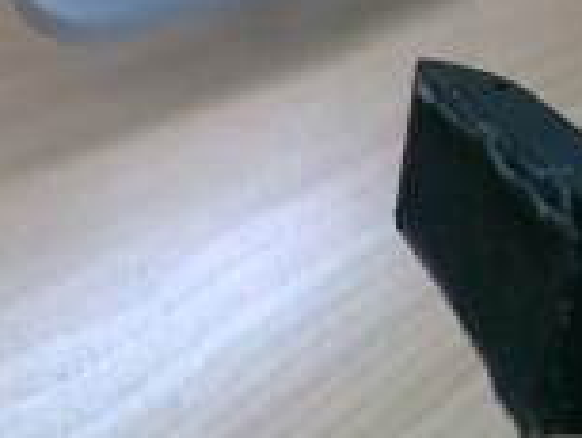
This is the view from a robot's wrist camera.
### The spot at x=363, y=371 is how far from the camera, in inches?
Looks like 10.0 in.

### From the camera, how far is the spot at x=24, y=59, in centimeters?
26.8 cm.

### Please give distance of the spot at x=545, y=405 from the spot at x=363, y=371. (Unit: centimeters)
16.7 cm or so.

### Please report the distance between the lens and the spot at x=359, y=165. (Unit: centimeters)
The spot at x=359, y=165 sits about 29.4 cm away.

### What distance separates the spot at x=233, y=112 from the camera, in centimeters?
Close to 28.7 cm.

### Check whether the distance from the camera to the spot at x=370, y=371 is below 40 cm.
yes

